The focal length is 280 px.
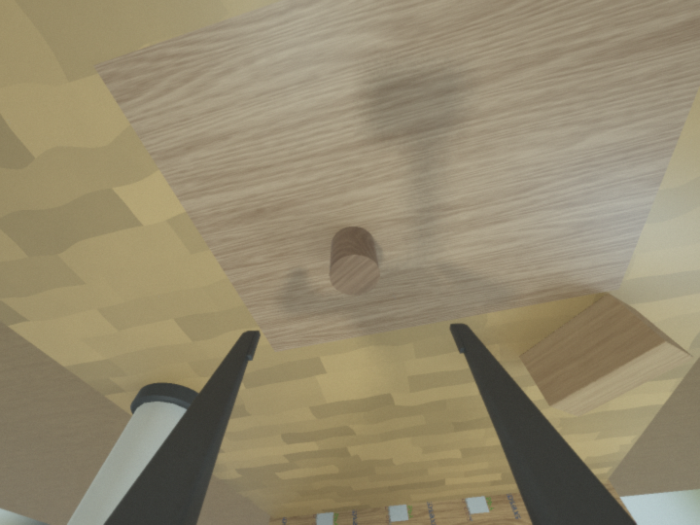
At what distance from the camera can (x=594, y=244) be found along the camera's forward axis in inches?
10.11

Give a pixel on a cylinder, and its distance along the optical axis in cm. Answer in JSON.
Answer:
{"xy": [354, 262], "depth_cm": 20.8}

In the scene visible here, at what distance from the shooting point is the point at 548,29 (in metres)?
0.168

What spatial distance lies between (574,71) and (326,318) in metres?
0.280

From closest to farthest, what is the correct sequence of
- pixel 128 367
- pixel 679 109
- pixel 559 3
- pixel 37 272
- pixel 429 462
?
pixel 559 3 → pixel 679 109 → pixel 37 272 → pixel 128 367 → pixel 429 462

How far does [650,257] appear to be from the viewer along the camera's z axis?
0.267m

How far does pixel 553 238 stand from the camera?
25.2 cm

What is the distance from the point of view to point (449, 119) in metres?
0.195

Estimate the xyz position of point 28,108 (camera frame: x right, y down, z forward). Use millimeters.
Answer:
(-215, -103, 187)

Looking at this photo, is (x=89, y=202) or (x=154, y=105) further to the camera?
(x=89, y=202)

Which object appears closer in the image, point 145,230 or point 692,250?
point 145,230

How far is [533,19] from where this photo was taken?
0.166 metres

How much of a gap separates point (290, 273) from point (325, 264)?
36 mm

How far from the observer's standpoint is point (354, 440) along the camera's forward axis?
1.551ft

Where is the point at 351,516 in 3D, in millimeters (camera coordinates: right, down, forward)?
(4, 614, 674)

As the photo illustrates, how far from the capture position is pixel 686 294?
29.5 centimetres

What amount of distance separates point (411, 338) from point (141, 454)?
32.7cm

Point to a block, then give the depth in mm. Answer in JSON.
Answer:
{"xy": [600, 357], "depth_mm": 276}

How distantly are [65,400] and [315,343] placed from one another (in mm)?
2492
